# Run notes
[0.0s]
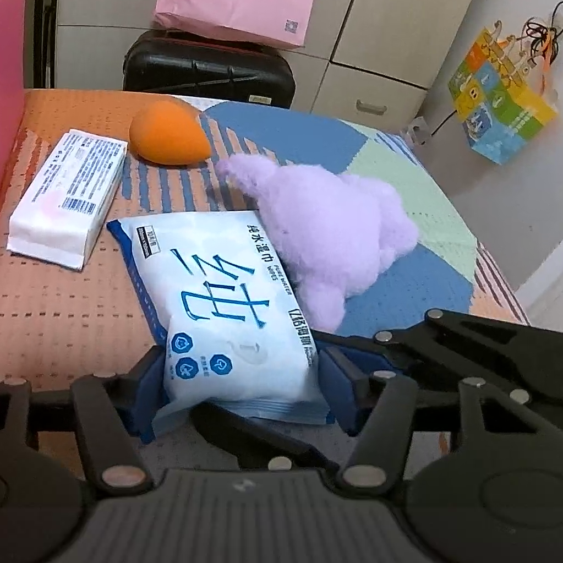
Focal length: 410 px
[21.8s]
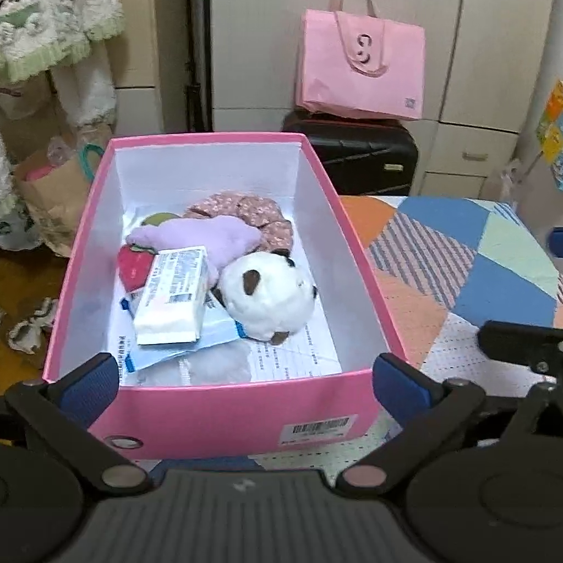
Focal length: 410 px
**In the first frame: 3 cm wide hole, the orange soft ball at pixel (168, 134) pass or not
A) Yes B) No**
B

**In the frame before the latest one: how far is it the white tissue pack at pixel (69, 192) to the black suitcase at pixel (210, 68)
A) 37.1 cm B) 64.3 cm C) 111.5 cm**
B

